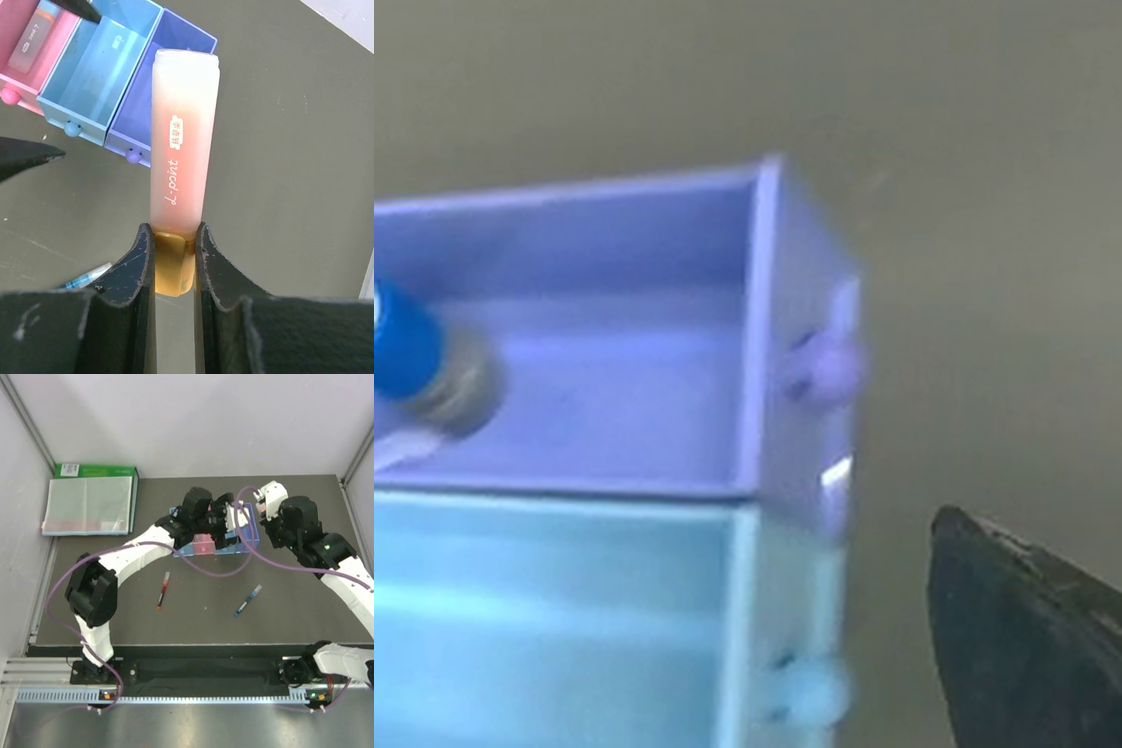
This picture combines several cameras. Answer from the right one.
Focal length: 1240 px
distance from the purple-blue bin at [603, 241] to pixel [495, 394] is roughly 6.8 centimeters
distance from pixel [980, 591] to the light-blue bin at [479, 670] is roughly 24.6 centimeters
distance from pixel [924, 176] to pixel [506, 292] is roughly 12.5 centimeters
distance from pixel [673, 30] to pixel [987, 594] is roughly 28.4 centimeters
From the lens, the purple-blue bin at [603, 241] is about 32.3 centimeters away.
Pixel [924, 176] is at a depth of 34.8 centimeters.
